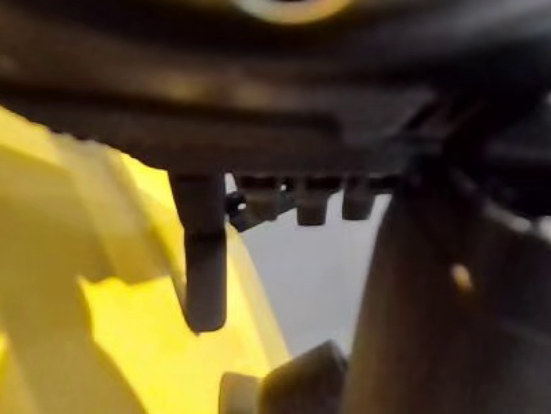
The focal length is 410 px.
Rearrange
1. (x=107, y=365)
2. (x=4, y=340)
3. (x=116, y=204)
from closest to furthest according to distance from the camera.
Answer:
(x=4, y=340)
(x=107, y=365)
(x=116, y=204)

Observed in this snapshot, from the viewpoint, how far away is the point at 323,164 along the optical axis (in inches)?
2.45

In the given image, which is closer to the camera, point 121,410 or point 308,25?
point 308,25

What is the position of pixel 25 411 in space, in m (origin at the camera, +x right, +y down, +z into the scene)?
(-0.047, 0.038, 0.075)

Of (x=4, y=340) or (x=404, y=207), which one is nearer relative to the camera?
(x=404, y=207)

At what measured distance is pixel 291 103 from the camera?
0.161 ft

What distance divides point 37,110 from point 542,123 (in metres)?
0.062

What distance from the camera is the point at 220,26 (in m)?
0.044

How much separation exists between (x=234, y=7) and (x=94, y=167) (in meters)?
0.115

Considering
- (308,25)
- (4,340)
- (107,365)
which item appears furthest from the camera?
(107,365)

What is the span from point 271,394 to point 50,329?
0.074 m

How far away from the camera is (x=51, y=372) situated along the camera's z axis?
8.5cm

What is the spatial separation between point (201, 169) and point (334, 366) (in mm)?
90

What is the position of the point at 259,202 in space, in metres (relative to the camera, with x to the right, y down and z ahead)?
(-0.005, -0.001, 0.122)

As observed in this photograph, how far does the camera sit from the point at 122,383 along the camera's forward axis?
10.2cm

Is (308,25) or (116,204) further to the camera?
(116,204)

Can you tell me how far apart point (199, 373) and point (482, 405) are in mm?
112

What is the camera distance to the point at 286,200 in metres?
0.124

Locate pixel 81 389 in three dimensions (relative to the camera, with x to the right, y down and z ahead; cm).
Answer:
(-4.3, 4.1, 8.9)

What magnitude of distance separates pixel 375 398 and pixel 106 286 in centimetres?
8.5

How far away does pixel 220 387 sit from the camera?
146mm

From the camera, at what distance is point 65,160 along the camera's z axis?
0.129 metres

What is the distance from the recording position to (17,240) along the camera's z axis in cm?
9.5
